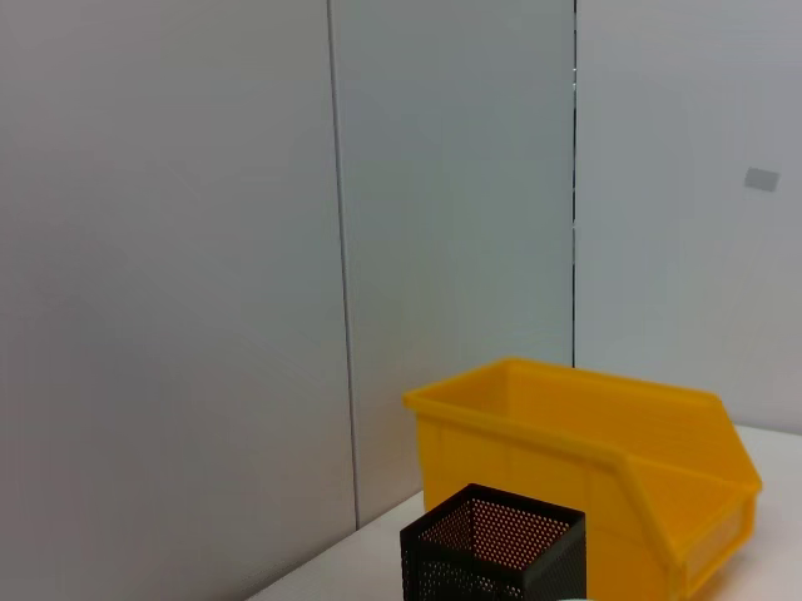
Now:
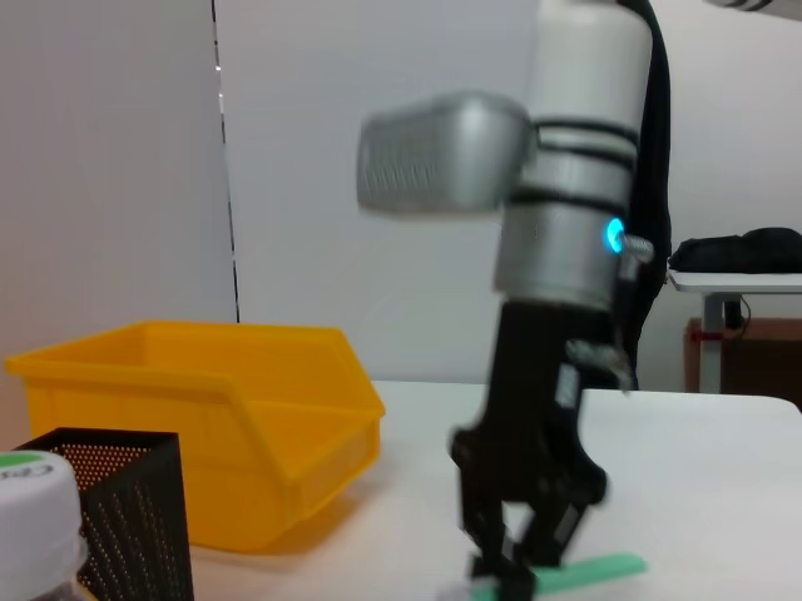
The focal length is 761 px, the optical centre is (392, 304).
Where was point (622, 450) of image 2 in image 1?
out of view
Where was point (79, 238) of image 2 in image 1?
[452, 276]
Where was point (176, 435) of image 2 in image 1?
[583, 514]
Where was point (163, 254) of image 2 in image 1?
[515, 286]
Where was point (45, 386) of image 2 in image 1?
[436, 424]
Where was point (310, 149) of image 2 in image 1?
[664, 179]
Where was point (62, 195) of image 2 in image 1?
[441, 239]
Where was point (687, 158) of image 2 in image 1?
out of view
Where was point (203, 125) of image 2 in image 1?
[557, 157]
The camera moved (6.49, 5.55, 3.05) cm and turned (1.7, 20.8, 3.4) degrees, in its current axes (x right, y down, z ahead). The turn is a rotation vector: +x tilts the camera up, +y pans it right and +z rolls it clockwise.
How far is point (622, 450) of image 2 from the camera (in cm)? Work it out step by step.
In image 1: out of view, so can't triangulate
Depth by eye ≈ 63.8 cm
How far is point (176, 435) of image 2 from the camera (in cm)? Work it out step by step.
In image 1: (583, 514)
Lens distortion: small
Without the rotation = (583, 514) rotated by (-1.7, -20.8, -3.4) degrees = (316, 529)
Disparity in x = 316 - 176 = 140 px
Pixels from centre = 316 - 392 = -76 px
Depth = (focal length * move right - pixels from centre * move ahead) / disparity = (761 * 6.49 - (-76) * 3.05) / 140 = (4938.89 - (-231.8)) / 140 = 5170.69 / 140 = 36.9 cm
